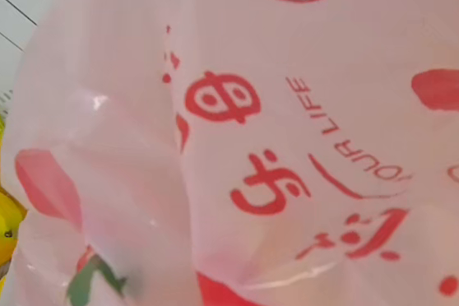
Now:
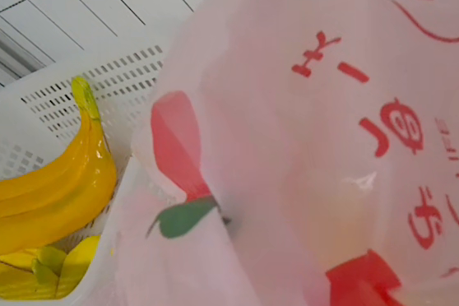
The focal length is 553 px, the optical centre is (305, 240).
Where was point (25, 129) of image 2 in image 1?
out of view
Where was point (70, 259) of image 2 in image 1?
out of view
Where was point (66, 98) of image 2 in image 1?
out of view
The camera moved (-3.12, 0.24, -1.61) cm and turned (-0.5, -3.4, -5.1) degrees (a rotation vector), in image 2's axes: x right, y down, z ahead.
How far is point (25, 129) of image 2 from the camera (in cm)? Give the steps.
Match in image 1: out of view, so can't triangulate
Estimated depth ≈ 68.4 cm
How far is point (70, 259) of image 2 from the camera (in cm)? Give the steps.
Match in image 1: out of view, so can't triangulate
Estimated depth ≈ 54.9 cm
